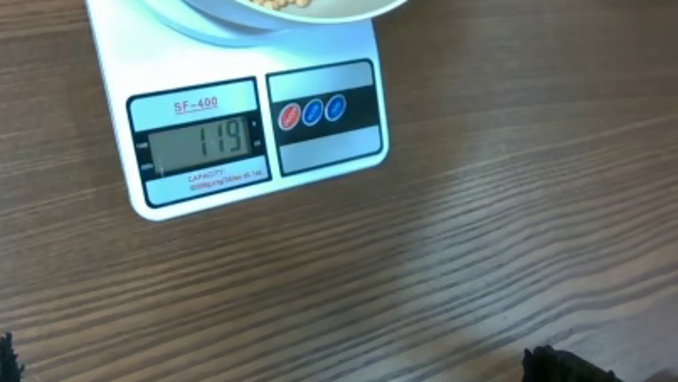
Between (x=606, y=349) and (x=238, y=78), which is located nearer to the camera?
(x=238, y=78)

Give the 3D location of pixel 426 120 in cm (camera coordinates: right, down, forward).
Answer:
(5.5, -4.6, 35.9)

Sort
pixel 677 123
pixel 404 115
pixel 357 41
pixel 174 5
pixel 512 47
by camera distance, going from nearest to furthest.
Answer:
pixel 174 5 < pixel 357 41 < pixel 404 115 < pixel 512 47 < pixel 677 123

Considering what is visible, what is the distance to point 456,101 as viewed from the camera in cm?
37.1

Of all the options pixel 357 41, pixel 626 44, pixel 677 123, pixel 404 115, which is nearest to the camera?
pixel 357 41

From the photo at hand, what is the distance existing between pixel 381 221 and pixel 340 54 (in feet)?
0.345

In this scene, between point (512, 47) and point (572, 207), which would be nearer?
point (512, 47)

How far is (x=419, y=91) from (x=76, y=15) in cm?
20.8

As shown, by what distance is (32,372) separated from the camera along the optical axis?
0.808ft

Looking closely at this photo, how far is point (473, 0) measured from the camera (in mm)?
379

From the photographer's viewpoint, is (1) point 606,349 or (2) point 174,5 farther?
(1) point 606,349

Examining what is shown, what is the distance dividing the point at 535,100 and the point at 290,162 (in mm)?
208

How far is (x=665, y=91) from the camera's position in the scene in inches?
18.94

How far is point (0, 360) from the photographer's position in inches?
3.33

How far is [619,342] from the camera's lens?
1.484 feet

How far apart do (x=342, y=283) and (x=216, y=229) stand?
0.085 m

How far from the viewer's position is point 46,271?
9.81 inches

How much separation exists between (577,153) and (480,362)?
0.173 metres

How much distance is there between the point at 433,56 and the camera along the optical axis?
14.25 inches

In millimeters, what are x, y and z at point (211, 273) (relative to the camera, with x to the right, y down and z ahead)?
(-69, 44, 289)

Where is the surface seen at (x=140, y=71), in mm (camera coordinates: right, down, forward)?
(-94, -56, 248)

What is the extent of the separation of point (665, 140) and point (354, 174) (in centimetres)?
30.3

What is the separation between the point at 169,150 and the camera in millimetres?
260
